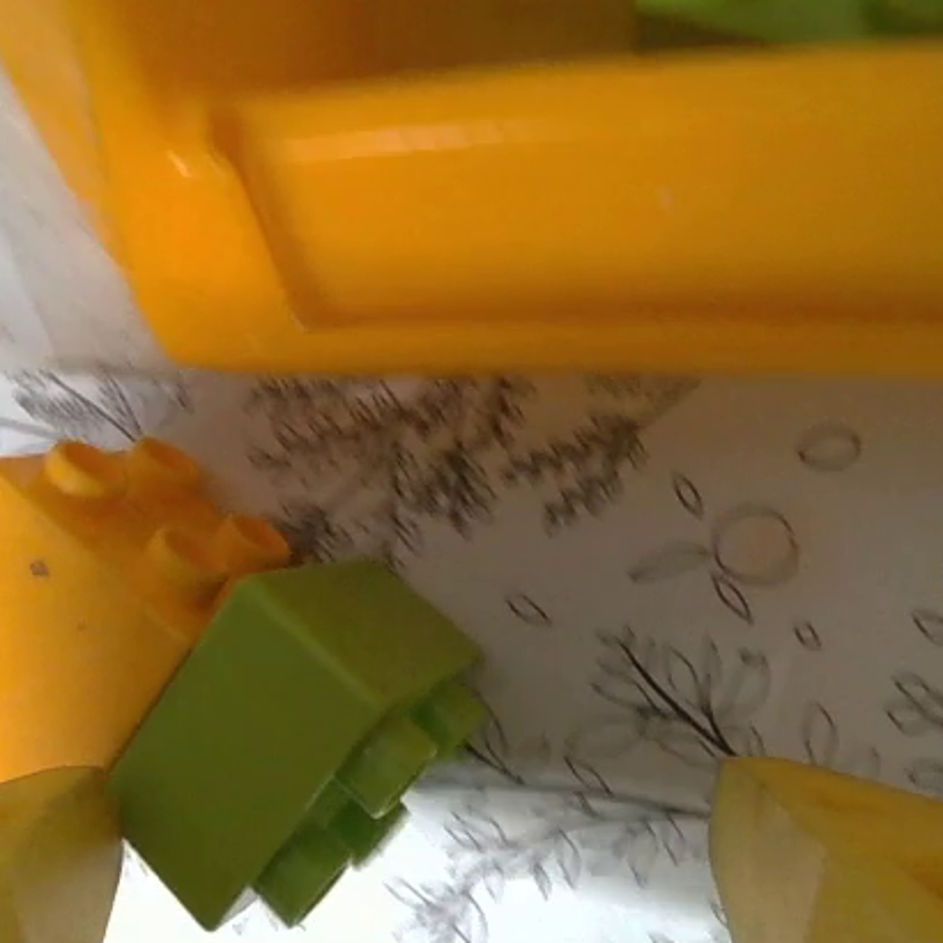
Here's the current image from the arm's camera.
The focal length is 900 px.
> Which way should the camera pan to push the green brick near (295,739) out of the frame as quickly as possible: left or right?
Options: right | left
right
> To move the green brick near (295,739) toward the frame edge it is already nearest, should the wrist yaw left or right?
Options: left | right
right
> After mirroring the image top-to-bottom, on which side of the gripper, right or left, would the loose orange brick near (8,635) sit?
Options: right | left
left
